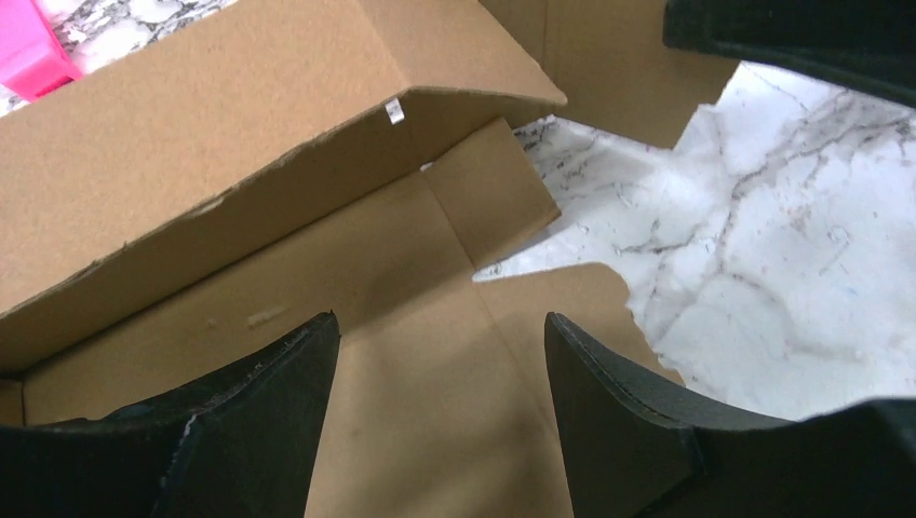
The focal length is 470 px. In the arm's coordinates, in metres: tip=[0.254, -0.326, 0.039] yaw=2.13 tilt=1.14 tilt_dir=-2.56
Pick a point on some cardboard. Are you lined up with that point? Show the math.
Cardboard: at (634, 83)
Going straight down, the gripper lands at: (445, 332)
Gap right in the image: about 0.063 m
Gap up in the image: about 0.072 m
Image right, in the arm's axes = (cos(yaw), sin(yaw)) = (cos(2.13), sin(2.13)) = (-0.531, 0.848)
Image up, in the arm's axes = (-sin(yaw), cos(yaw)) = (-0.848, -0.531)
Move = gap right * image right + gap up * image up = 0.063 * (-0.531, 0.848) + 0.072 * (-0.848, -0.531) = (-0.095, 0.015) m
Goal = tip + move = (0.254, -0.326) + (-0.095, 0.015) = (0.159, -0.311) m
Distance to move = sqrt((-0.095)^2 + 0.015^2) = 0.096 m
Lined up (within 0.02 m)? 0.096 >= 0.02, so no
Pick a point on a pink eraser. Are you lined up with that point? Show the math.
Pink eraser: at (39, 69)
Going straight down, the gripper lands at: (445, 332)
Gap right in the image: about -0.169 m
Gap up in the image: about 0.108 m
Image right, in the arm's axes = (cos(yaw), sin(yaw)) = (cos(2.13), sin(2.13)) = (-0.531, 0.848)
Image up, in the arm's axes = (-sin(yaw), cos(yaw)) = (-0.848, -0.531)
Move = gap right * image right + gap up * image up = -0.169 * (-0.531, 0.848) + 0.108 * (-0.848, -0.531) = (-0.002, -0.201) m
Goal = tip + move = (0.254, -0.326) + (-0.002, -0.201) = (0.252, -0.527) m
Distance to move = sqrt((-0.002)^2 + (-0.201)^2) = 0.201 m
Lined up (within 0.02 m)? 0.201 >= 0.02, so no
